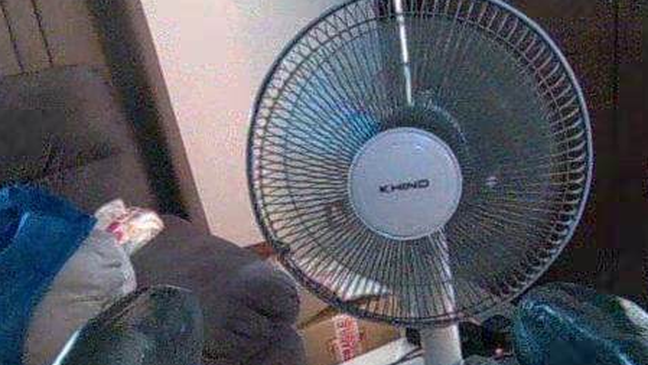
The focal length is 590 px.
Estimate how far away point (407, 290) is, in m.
0.644
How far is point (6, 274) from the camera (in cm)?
81.8
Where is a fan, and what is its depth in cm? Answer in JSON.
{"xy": [420, 134], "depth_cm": 51.8}
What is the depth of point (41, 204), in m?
0.923
